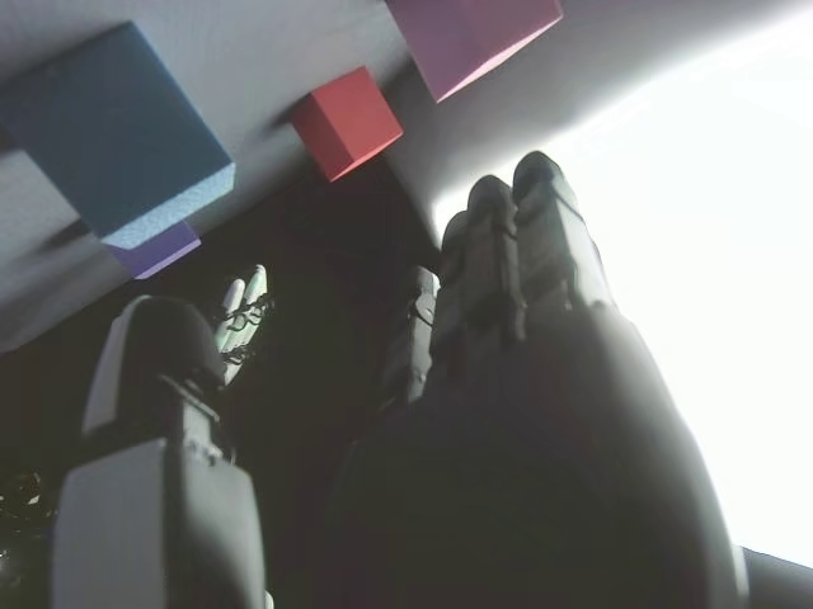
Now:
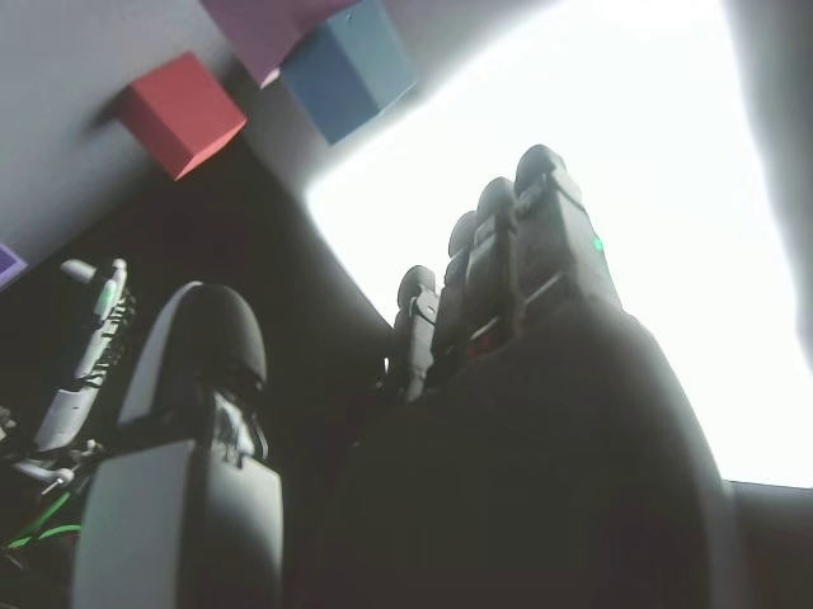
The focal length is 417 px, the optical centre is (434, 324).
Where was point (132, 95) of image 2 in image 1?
[310, 102]
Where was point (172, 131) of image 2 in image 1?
[338, 137]
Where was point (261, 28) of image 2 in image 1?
[450, 44]
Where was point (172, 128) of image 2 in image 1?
[339, 135]
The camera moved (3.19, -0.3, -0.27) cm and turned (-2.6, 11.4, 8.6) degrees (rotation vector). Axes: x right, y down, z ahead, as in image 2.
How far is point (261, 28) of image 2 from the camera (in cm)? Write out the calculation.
Match in image 1: (450, 44)
Lens distortion: small
Corrected for the turn = (450, 44) rotated by (2.6, -11.4, -8.6) degrees = (320, 16)
Disparity in x = 320 - 261 = 59 px
Pixels from centre = 320 - 434 = -114 px
Depth = (focal length * move right - pixels from centre * move ahead) / disparity = (417 * 3.19 - (-114) * (-0.27)) / 59 = (1330.23 - 30.78) / 59 = 1299.45 / 59 = 22.0 cm
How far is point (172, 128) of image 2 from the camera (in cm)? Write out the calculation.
Match in image 1: (339, 135)
Lens distortion: small
Corrected for the turn = (339, 135) rotated by (2.6, -11.4, -8.6) degrees = (211, 121)
Disparity in x = 211 - 172 = 39 px
Pixels from centre = 211 - 434 = -223 px
Depth = (focal length * move right - pixels from centre * move ahead) / disparity = (417 * 3.19 - (-223) * (-0.27)) / 39 = (1330.23 - 60.21) / 39 = 1270.02 / 39 = 32.6 cm
